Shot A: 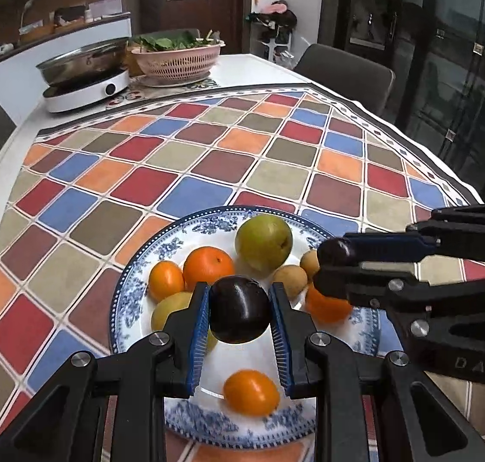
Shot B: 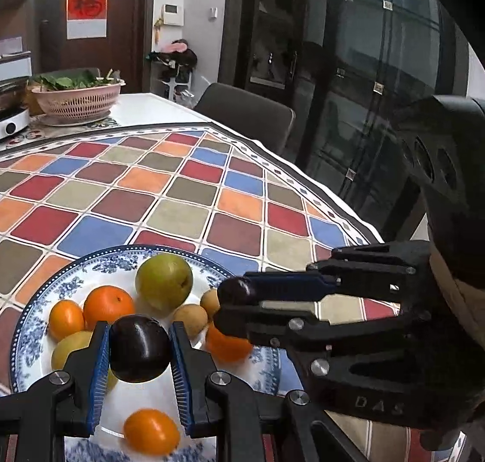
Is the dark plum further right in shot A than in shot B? Yes.
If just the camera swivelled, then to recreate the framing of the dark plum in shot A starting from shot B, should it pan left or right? Left.
